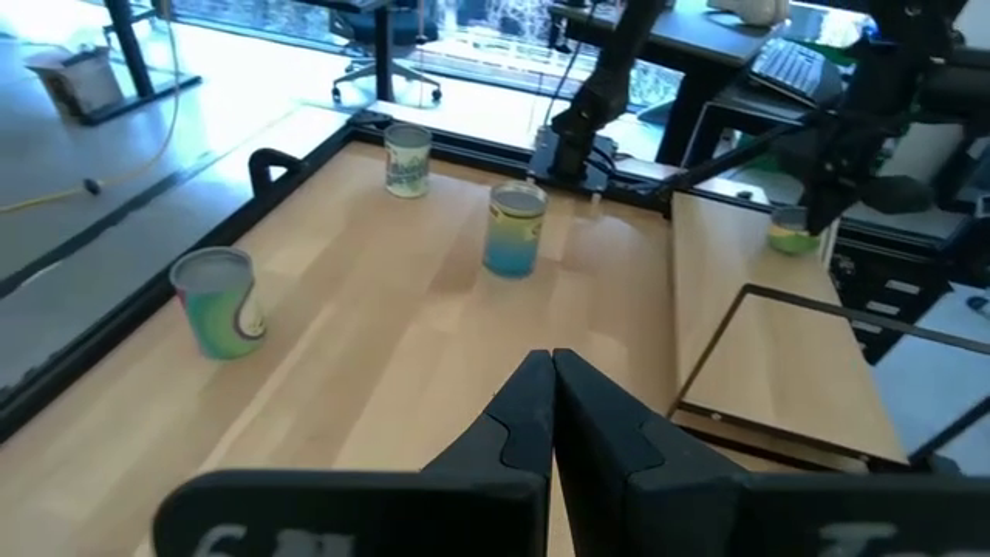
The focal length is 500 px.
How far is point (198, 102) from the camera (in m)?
2.76
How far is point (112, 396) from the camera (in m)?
0.42
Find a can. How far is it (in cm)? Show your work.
Location: (211, 276)
Edge pixels: (206, 248), (230, 358)
Size in the image = sqrt((230 - 206)^2 + (358 - 248)^2) = 113 px
Physical size: about 10.4 cm
Distance from the camera = focal length * physical size / size in the image = 500 * 10.4 / 113 = 46.0 cm
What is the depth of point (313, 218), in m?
0.66
